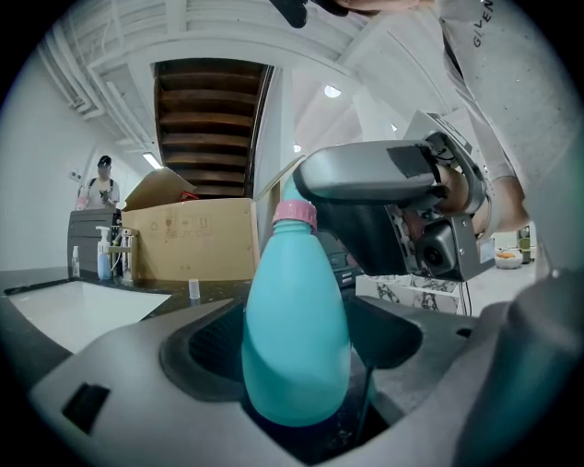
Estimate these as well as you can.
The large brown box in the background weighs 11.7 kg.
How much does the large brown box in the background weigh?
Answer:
The large brown box weighs 11.7 kg.
Not the pixel distance, the real one: how far is the surface at x=216, y=112 from the bottle near x=295, y=312 in inches? No need to be exact.
Answer:
about 82 inches
From where the camera is, is the surface at x=169, y=215 the more distant one compared to the bottle near x=295, y=312? True or false?
Answer:
true
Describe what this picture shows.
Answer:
A fisheye view of a white-walled room shows a gripper around a turquoise bottle with a pink neck, with a large brown box, a wooden staircase and a person in the background.
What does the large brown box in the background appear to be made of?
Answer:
Cardboard
